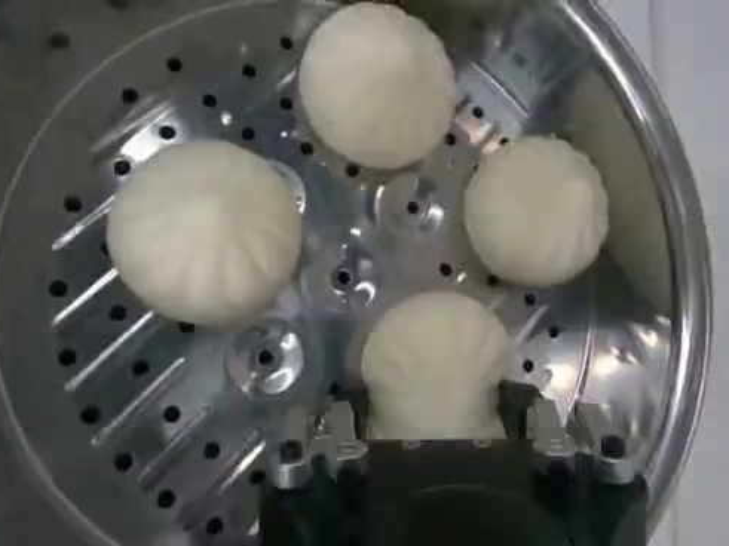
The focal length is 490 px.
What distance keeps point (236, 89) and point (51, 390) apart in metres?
0.15

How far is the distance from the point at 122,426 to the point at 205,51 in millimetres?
171

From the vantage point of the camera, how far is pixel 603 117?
0.22 metres

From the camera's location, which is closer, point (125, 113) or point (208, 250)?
point (208, 250)

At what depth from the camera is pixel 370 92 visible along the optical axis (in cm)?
20.5

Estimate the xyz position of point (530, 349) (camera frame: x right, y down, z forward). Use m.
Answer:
(0.088, 0.041, 0.249)

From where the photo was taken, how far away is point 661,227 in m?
0.21

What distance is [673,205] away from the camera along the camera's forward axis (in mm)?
205

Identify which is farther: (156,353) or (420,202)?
(420,202)

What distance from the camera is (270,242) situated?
0.633 ft

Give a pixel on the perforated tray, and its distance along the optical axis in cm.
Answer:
(184, 386), 21.2 cm

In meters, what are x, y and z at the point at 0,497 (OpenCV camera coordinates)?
(-0.124, 0.077, 0.176)

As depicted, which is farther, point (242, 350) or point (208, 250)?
point (242, 350)

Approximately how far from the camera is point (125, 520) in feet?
0.65

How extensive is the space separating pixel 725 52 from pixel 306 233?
443mm

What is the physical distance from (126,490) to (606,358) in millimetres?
228

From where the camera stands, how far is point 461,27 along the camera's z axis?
0.24 meters

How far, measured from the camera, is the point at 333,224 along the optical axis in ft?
0.77
